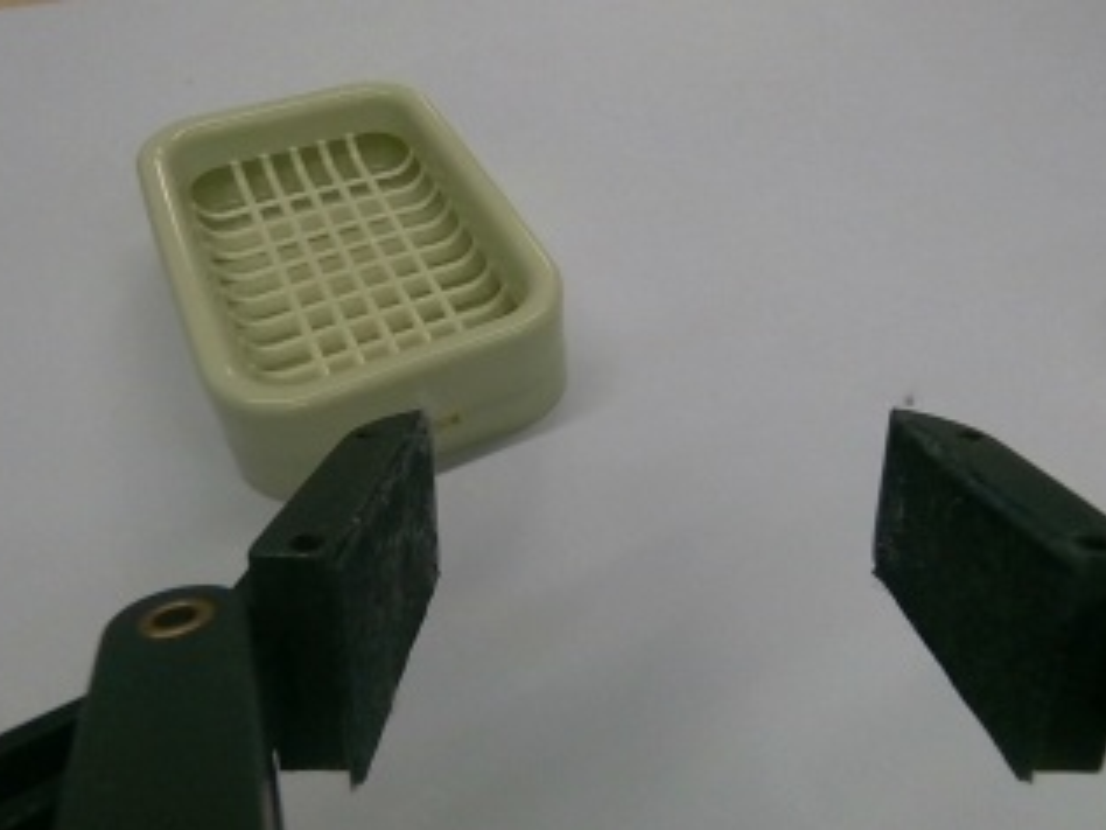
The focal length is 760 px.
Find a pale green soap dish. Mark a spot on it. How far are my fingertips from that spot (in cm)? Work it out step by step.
Where the fingertips would meet: pixel (642, 471), depth: about 11.4 cm
Pale green soap dish: pixel (362, 271), depth: about 20.6 cm
Ahead = object depth - fingertip depth = 20.6 - 11.4 = 9.2 cm
Right of the fingertips: about -6.8 cm
Down from the fingertips: about -4.8 cm
Total distance = sqrt(ahead^2 + right^2 + down^2) = sqrt(9.2^2 + (-6.8)^2 + (-4.8)^2) = 12.4 cm
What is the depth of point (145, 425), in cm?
19.1
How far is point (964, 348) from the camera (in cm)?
22.2
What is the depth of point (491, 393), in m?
0.181
